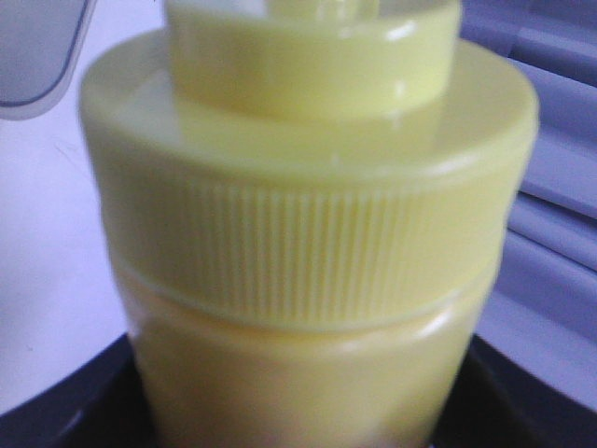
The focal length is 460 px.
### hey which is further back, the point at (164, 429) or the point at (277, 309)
the point at (164, 429)

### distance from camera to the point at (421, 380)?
0.067m

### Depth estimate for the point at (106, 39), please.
0.206m

